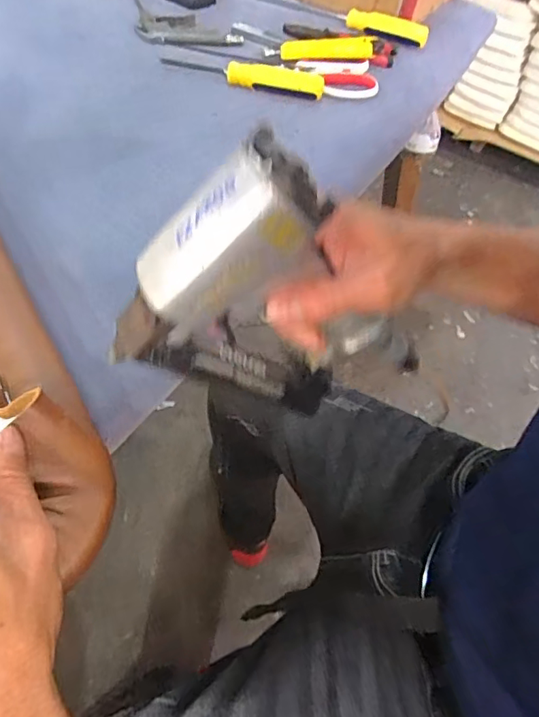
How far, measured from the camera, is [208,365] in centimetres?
29.6

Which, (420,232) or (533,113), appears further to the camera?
(533,113)

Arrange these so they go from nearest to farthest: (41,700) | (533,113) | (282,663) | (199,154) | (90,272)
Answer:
(41,700), (90,272), (282,663), (199,154), (533,113)

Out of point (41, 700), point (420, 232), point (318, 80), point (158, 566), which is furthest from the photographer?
point (158, 566)

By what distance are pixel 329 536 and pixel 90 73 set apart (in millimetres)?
581

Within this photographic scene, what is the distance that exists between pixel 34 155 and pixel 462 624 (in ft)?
1.78

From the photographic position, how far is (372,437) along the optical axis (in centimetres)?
58.1

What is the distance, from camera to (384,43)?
64.5cm

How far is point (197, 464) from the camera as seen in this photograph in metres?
1.10

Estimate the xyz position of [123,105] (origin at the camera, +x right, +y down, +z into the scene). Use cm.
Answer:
(-16.3, -28.4, 54.8)

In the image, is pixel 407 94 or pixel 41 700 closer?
pixel 41 700

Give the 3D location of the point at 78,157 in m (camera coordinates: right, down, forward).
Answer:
(-0.191, -0.201, 0.493)

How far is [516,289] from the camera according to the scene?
13.72 inches

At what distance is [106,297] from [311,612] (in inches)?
13.26

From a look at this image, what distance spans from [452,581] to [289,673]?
161 millimetres

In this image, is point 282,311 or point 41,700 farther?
point 282,311

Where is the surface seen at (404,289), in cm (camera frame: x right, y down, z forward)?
(7.3, -3.8, 27.9)

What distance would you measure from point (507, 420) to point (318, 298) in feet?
3.75

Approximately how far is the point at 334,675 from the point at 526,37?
1773mm

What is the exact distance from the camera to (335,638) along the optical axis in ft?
1.52

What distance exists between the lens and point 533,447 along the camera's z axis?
0.36 metres

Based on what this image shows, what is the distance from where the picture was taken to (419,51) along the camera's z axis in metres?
0.67

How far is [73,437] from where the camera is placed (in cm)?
27.8
